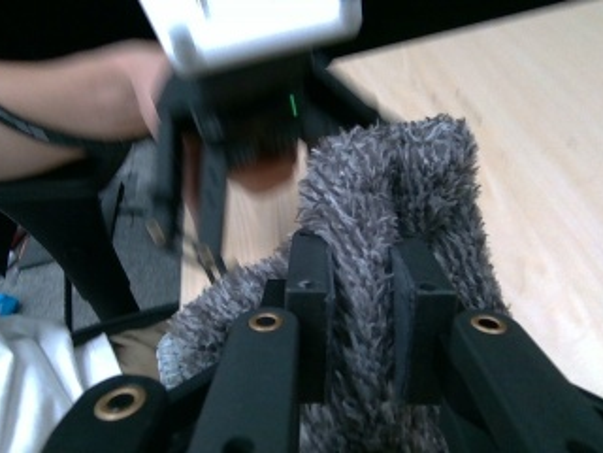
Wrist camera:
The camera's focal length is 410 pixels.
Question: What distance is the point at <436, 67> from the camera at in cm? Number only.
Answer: 44.9

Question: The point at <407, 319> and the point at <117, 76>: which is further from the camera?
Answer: point at <117, 76>

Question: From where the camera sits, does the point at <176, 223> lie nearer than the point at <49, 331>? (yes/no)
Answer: yes

